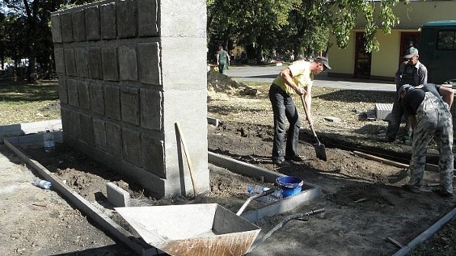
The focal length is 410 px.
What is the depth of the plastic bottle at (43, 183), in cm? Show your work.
Edges: (33, 180), (51, 187)
Actual size ≈ 26.7 cm
Size in the image = √((51 - 33)² + (187 - 180)²) = 19 px
Distance = focal length × actual size / size in the image = 410 × 26.7 / 19 = 576.2 cm
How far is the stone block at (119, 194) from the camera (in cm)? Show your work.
Edges: (114, 183), (114, 207)
Actual size ≈ 27.3 cm
Size in the image = 207 - 183 = 24 px
Distance = focal length × actual size / size in the image = 410 × 27.3 / 24 = 466.4 cm
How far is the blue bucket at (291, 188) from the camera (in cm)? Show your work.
Edges: (275, 183), (303, 183)
Actual size ≈ 33.9 cm
Size in the image = 303 - 275 = 28 px
Distance = focal length × actual size / size in the image = 410 × 33.9 / 28 = 496.4 cm
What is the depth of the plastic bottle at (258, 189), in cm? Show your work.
Edges: (247, 190), (270, 188)
Actual size ≈ 29.3 cm
Size in the image = √((270 - 247)² + (190 - 188)²) = 23 px
Distance = focal length × actual size / size in the image = 410 × 29.3 / 23 = 522.3 cm
